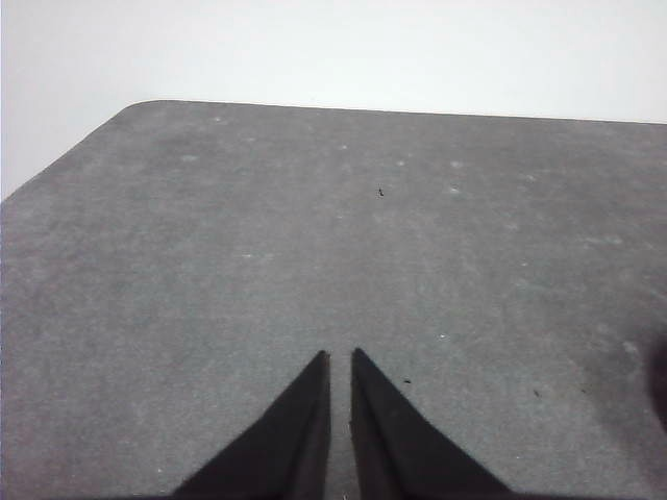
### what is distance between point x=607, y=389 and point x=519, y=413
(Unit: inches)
2.4

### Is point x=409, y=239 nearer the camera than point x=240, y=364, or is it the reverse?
point x=240, y=364

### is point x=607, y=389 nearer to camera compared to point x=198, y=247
Yes

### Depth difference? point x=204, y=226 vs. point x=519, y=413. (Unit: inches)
5.7

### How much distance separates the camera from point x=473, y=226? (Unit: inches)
16.7

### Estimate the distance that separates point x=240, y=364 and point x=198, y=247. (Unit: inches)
5.2

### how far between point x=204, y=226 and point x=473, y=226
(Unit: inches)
9.3

